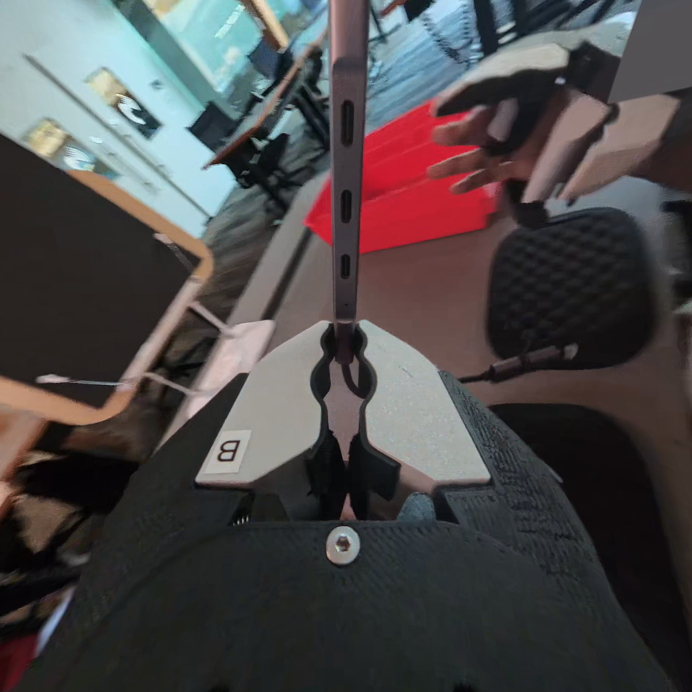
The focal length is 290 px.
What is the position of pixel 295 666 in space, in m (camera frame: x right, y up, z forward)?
(-0.007, -0.042, 0.038)

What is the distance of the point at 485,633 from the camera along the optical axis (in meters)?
0.040

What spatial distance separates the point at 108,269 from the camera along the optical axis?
17.35 inches

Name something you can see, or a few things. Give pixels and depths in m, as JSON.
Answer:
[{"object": "slim grey hub", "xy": [346, 157], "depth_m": 0.074}, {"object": "black quilted case", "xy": [569, 284], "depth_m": 0.276}]

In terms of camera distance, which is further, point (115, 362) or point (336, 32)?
point (115, 362)

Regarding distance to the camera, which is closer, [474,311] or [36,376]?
[474,311]

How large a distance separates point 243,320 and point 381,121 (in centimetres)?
291.4

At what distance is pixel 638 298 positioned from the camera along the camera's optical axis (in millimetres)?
240

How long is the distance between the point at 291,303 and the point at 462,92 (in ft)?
1.537

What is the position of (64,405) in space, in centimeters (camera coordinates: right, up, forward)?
(-38.8, -8.2, 40.0)

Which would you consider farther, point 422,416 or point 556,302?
point 556,302

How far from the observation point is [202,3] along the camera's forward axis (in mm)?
4036

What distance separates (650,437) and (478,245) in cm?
27.2

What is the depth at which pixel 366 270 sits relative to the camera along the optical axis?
1.658 feet

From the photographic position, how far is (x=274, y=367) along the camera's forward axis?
0.097m

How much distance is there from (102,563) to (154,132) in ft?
19.281

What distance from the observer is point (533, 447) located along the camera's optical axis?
22.9cm

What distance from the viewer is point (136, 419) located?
8.320ft
